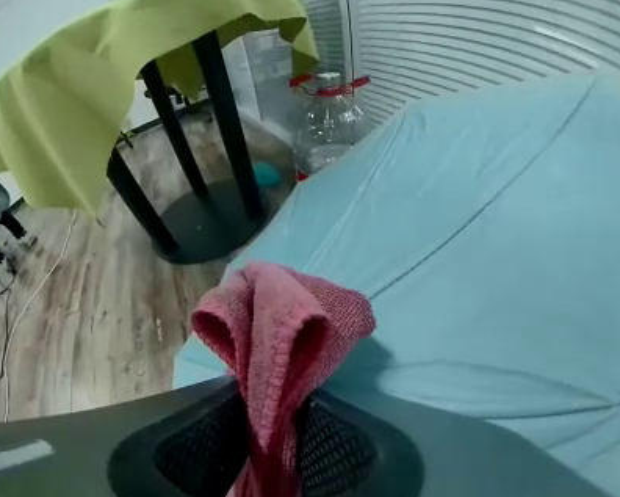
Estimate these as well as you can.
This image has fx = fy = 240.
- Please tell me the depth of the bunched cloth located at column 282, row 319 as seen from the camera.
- It's 80mm away.
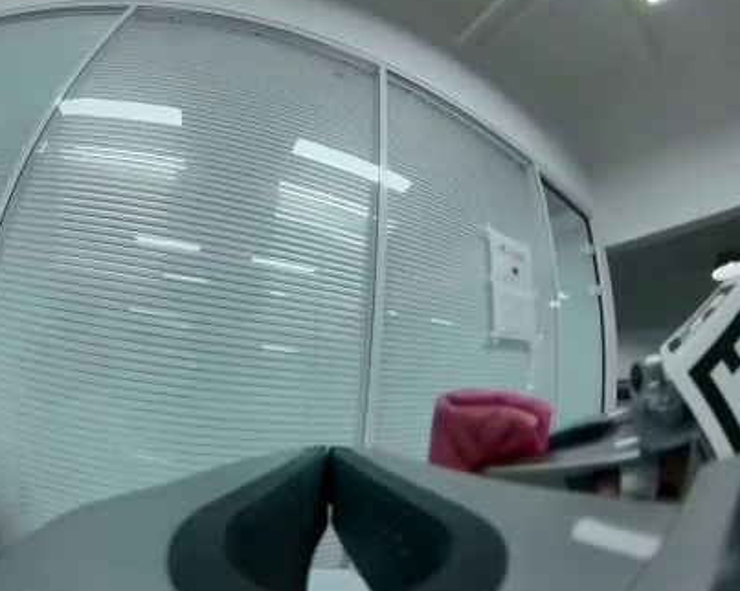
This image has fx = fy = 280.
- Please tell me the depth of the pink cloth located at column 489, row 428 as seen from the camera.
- It's 161mm away.
